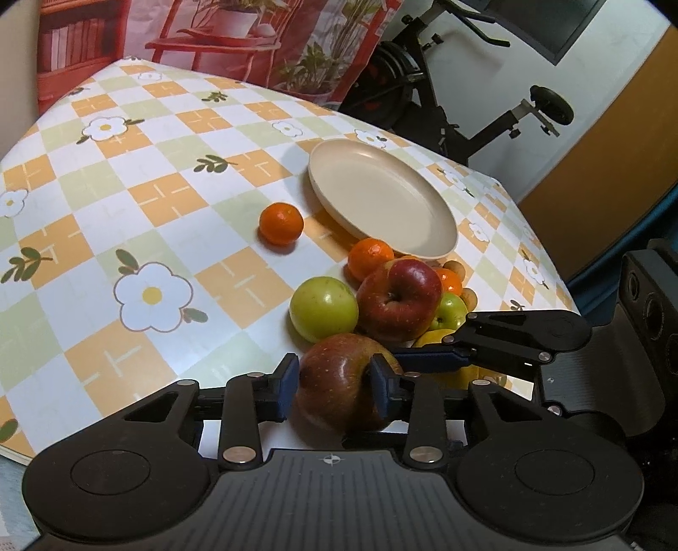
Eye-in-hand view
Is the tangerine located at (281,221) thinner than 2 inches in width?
yep
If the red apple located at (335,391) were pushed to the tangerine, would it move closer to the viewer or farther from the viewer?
farther
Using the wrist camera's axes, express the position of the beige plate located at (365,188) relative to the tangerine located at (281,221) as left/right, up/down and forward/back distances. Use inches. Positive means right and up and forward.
3.2, 2.6, 4.7
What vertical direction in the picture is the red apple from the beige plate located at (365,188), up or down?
down
